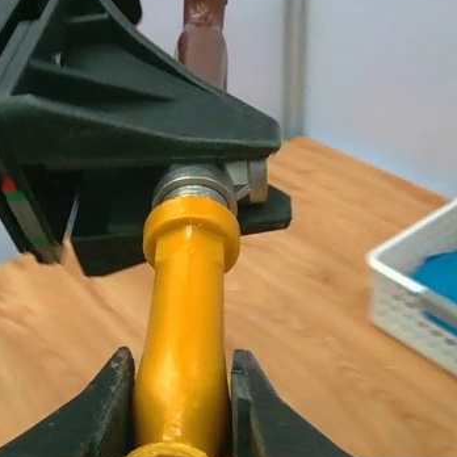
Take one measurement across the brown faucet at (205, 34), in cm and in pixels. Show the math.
True span ≈ 1.8 cm
Opposite edges: (180, 34), (223, 34)
Span in the image = 223 − 180 = 43 px
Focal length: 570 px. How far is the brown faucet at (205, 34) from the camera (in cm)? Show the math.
Depth = focal length × true span ÷ span in the image = 570 × 1.8 ÷ 43 = 23.9 cm
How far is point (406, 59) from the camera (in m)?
0.735
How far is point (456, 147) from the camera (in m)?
0.729
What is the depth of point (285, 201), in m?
0.186
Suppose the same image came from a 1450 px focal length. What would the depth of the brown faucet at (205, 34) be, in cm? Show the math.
Depth = focal length × true span ÷ span in the image = 1450 × 1.8 ÷ 43 = 60.7 cm
